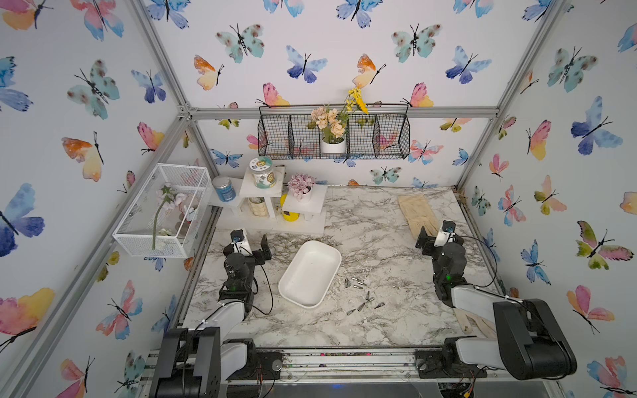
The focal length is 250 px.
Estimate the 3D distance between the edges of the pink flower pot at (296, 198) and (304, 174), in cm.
8.8
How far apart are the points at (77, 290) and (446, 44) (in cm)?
116.2
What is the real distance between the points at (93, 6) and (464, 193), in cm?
147.3
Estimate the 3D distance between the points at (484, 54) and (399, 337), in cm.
96.8
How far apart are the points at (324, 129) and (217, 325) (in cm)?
63.3
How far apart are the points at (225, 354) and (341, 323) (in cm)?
39.2
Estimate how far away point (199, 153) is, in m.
1.065
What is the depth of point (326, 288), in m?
0.845
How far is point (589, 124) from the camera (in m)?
0.635
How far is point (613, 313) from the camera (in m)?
0.586
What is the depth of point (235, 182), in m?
0.944
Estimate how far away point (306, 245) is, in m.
0.959
